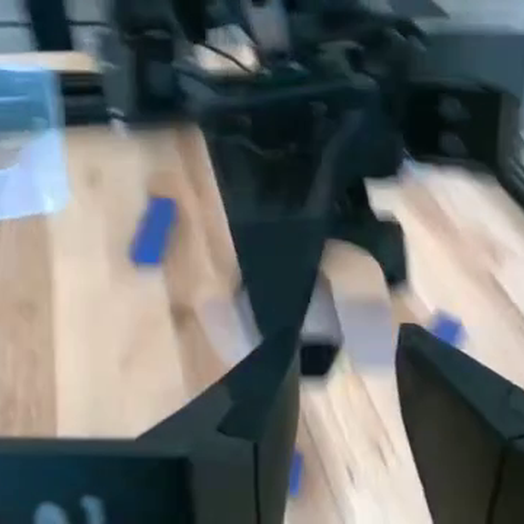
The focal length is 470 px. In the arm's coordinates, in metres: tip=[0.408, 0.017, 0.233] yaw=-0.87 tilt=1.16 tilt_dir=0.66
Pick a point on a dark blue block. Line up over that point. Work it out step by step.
Dark blue block: pixel (150, 240)
Where the gripper would land: below the picture
Gap right in the picture ≈ -0.132 m
Gap up in the picture ≈ 0.254 m
Picture right, in the arm's axes = (cos(yaw), sin(yaw)) = (cos(-0.87), sin(-0.87)) = (0.645, -0.764)
Picture up, in the arm's axes = (-sin(yaw), cos(yaw)) = (0.764, 0.645)
Move = gap right * picture right + gap up * picture up = -0.132 * (0.645, -0.764) + 0.254 * (0.764, 0.645) = (0.109, 0.265) m
New position = tip + move = (0.408, 0.017) + (0.109, 0.265) = (0.517, 0.282) m
Distance to move = sqrt(0.109^2 + 0.265^2) = 0.287 m
Already lined up (within 0.02 m)? 0.287 >= 0.02, so no
